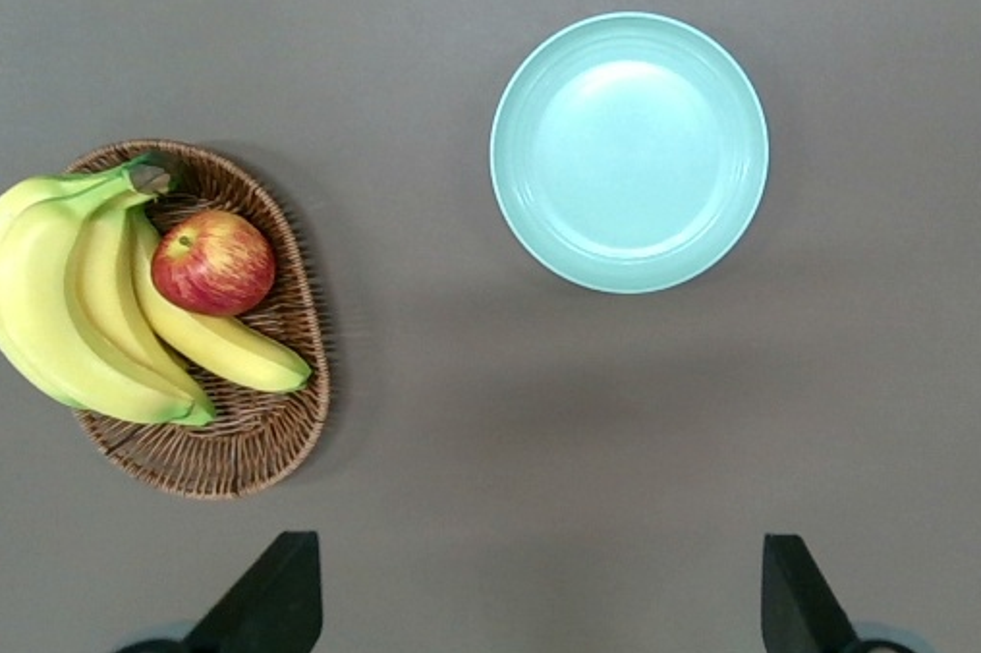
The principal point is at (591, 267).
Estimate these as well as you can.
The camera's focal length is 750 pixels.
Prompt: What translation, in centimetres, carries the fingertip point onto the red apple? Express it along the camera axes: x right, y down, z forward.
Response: (-24.6, -6.5, 34.1)

